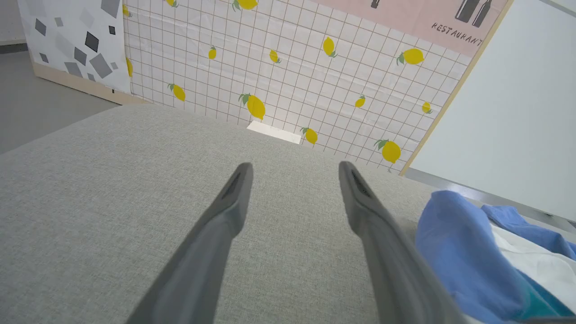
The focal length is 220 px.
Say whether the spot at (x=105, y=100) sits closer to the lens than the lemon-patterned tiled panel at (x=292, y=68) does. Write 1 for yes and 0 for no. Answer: 0
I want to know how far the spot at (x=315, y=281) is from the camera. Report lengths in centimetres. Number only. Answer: 19.7
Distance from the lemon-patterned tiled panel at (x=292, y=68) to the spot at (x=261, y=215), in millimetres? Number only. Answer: 697
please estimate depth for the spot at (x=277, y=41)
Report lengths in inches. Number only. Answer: 30.9
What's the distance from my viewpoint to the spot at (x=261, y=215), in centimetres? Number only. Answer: 24.5
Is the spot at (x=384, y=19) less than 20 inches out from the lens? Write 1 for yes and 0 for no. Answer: 0
